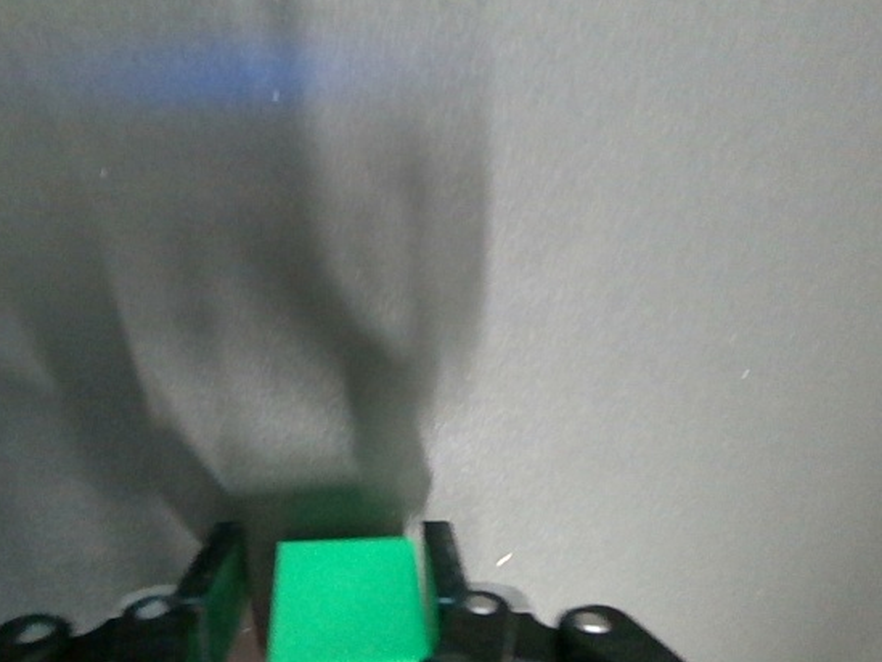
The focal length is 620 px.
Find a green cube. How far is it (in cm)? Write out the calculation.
Pixel: (347, 645)
Opposite edges: (270, 632), (428, 632)
Apparent span = 428 - 270 = 158 px
Actual span ≈ 3.3 cm
Depth = focal length × actual span / apparent span = 620 × 3.3 / 158 = 12.9 cm
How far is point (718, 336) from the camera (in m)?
0.147
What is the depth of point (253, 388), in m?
0.138
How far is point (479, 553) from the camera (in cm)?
17.3
